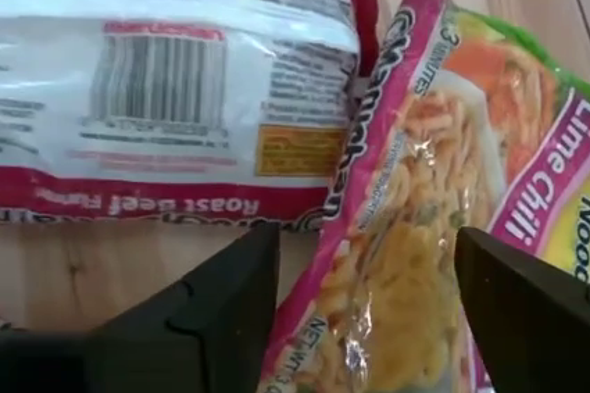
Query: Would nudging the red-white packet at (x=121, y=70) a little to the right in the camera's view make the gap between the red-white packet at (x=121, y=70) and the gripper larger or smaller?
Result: smaller
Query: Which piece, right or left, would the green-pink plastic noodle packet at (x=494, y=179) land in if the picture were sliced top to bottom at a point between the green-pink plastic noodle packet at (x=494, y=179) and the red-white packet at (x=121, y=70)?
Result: right
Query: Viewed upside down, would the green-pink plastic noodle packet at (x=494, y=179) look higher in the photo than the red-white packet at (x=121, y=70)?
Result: yes
